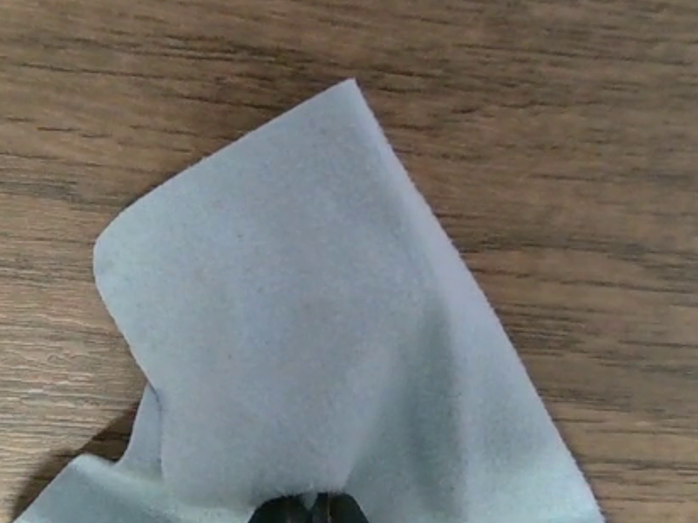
The depth of point (9,128) is 0.076 metres.
Along the camera's viewing axis, point (664,194) is 0.086 metres out.
From the look of it, point (281,56) is 0.077 metres from the camera.
Straight-line distance, point (664,194) to point (692,331): 0.020 metres.
The estimated depth of point (245,72) from the camera is 0.077 metres.
The depth of point (692,331) is 0.091 metres.
